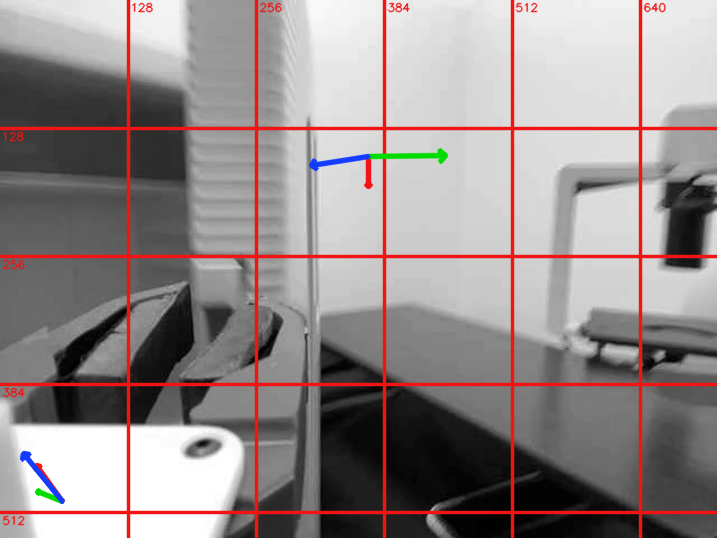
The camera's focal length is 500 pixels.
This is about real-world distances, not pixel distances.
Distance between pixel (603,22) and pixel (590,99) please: 11.0 cm.
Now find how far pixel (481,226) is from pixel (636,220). 30.1 cm.
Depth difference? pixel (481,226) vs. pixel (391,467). 40.4 cm.
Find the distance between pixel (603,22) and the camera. 76.4 cm.
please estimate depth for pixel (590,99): 79.0 cm.
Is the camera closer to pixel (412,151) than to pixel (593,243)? No.
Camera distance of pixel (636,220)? 73.8 cm.
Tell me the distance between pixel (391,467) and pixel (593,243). 47.2 cm.
